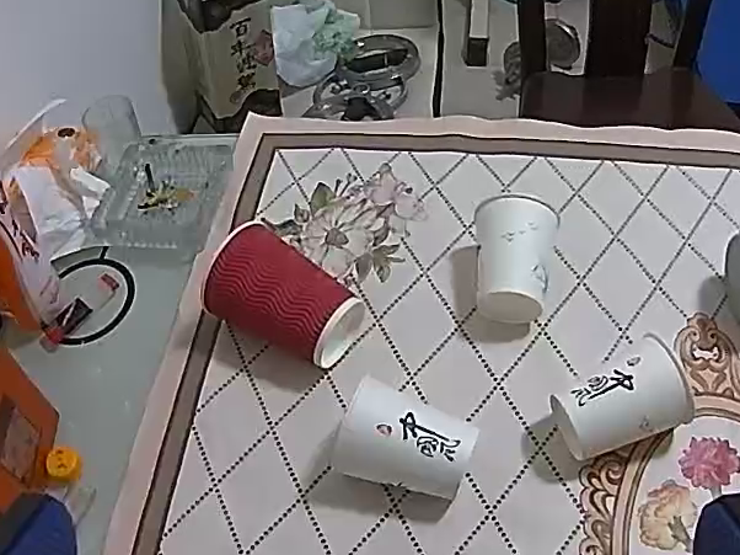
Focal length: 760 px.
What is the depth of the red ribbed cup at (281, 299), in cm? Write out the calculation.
Physical size: about 7.1 cm
Opposite edges: (253, 335), (310, 263)
Size in the image = sqrt((310 - 253)^2 + (335 - 263)^2) = 92 px
Depth = focal length * physical size / size in the image = 760 * 7.1 / 92 = 58.7 cm
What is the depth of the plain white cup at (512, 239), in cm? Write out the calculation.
Physical size: about 10.3 cm
Opposite edges: (499, 320), (520, 195)
Size in the image = sqrt((520 - 499)^2 + (320 - 195)^2) = 127 px
Depth = focal length * physical size / size in the image = 760 * 10.3 / 127 = 61.6 cm
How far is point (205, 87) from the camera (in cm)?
117.2
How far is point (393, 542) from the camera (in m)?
0.504
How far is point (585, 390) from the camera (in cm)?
50.5
